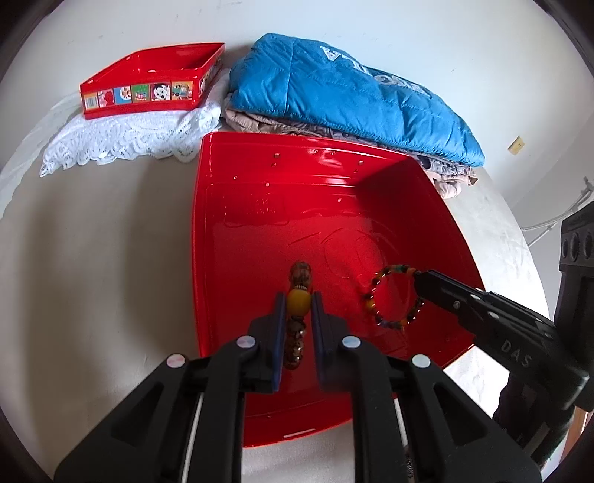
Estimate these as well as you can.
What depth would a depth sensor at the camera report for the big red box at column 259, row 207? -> Around 0.230 m.
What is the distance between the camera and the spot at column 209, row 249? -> 0.191 m.
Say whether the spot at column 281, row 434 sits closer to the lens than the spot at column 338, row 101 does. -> yep
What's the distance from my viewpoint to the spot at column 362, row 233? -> 0.249 m or so.
